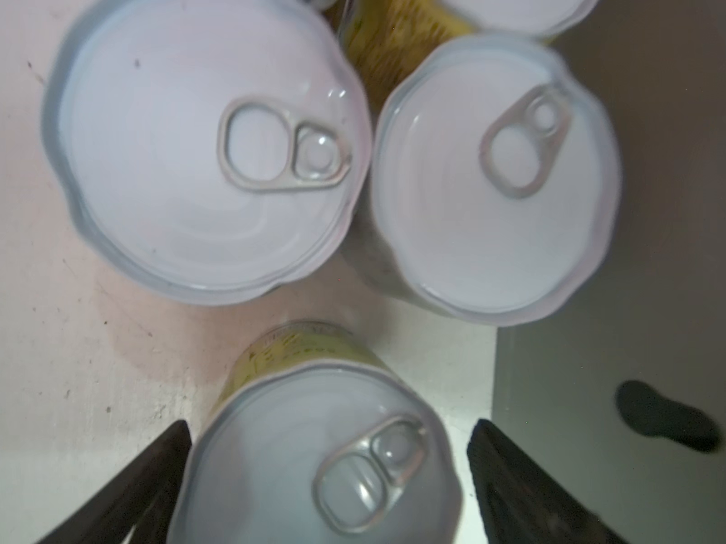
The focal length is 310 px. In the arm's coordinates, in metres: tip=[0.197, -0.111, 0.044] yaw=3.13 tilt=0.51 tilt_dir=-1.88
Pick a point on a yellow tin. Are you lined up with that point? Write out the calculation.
Yellow tin: at (313, 475)
Where the gripper would land: (325, 443)
Error right in the picture ≈ -0.005 m
Error up in the picture ≈ 0.001 m
Picture right, in the arm's axes = (cos(yaw), sin(yaw)) = (cos(3.13), sin(3.13)) = (-1.000, 0.012)
Picture up, in the arm's axes = (-sin(yaw), cos(yaw)) = (-0.012, -1.000)
Move = error right × picture right + error up × picture up = -0.005 × (-1.000, 0.012) + 0.001 × (-0.012, -1.000) = (0.005, -0.001) m
Goal = tip + move = (0.197, -0.111) + (0.005, -0.001) = (0.202, -0.112) m
Length of the move = √(0.005² + (-0.001)²) = 0.005 m
Lined up (within 0.02 m)? 0.005 < 0.02, so yes
